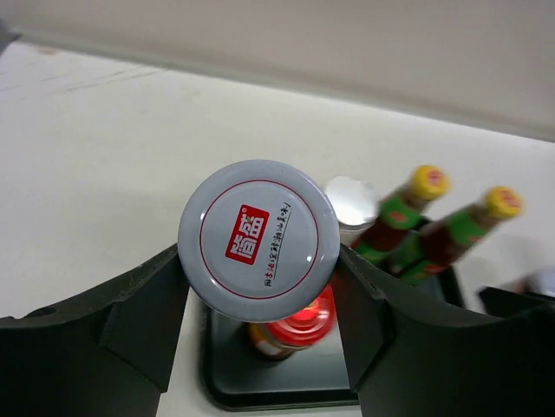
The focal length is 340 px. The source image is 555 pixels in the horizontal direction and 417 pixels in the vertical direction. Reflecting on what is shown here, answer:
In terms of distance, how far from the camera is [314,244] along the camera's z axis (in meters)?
0.13

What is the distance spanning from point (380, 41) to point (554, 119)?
1.401 feet

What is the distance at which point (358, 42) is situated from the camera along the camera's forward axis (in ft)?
1.83

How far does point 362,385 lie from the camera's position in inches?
3.79

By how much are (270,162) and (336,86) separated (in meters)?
0.57

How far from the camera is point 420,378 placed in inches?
2.40

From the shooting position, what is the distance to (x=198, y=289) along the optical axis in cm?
12.2

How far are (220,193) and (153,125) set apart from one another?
17.05 inches

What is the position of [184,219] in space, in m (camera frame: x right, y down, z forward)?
(-0.033, 0.002, 0.127)

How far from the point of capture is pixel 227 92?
22.77 inches

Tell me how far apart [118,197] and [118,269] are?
0.10m

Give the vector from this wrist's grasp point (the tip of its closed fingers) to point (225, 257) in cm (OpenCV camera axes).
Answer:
(-1.2, 0.0, -2.6)

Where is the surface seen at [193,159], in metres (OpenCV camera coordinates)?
(-0.113, -0.079, 0.494)

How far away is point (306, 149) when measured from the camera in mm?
548

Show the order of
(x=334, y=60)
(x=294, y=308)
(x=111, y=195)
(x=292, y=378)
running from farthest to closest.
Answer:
(x=334, y=60) > (x=111, y=195) > (x=292, y=378) > (x=294, y=308)

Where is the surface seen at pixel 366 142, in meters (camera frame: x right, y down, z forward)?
(0.165, -0.124, 0.586)

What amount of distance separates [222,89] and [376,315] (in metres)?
0.56

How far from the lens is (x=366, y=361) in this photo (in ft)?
0.30

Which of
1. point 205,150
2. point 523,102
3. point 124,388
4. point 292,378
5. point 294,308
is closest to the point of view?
point 124,388

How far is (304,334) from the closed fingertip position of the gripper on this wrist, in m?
0.14

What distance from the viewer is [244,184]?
0.13 metres

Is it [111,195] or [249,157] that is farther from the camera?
[249,157]

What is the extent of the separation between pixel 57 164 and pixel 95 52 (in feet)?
0.80

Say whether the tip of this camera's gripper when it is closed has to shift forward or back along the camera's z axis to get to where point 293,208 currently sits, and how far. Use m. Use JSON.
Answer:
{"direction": "back", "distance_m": 0.022}

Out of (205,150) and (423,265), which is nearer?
(423,265)

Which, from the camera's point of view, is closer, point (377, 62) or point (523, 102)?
point (377, 62)

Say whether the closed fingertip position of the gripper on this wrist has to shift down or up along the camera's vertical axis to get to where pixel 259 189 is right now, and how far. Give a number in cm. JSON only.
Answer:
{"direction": "up", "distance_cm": 2.6}
